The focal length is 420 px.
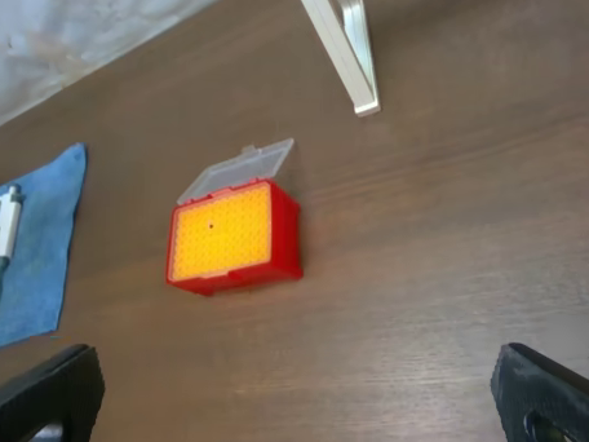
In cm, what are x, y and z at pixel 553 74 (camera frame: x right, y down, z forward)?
(22.3, -12.6, 36.0)

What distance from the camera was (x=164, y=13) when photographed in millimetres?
686

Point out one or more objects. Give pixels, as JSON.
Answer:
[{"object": "stand", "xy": [350, 43]}]

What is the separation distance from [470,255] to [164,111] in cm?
47.5

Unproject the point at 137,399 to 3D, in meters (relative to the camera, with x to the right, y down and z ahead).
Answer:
(-0.167, 0.191, 0.450)

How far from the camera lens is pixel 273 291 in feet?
1.371

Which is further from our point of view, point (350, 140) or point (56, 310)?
point (56, 310)

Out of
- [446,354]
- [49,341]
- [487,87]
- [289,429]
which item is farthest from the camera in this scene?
[49,341]

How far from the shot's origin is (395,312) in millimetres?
352

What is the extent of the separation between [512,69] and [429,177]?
124mm

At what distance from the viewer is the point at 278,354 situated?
0.390 meters

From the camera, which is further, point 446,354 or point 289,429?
point 289,429

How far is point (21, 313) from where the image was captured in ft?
1.985

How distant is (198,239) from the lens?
0.410m

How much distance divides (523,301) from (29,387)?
0.319 metres

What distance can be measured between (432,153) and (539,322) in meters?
0.169

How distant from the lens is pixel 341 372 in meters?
0.356

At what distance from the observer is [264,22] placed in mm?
584
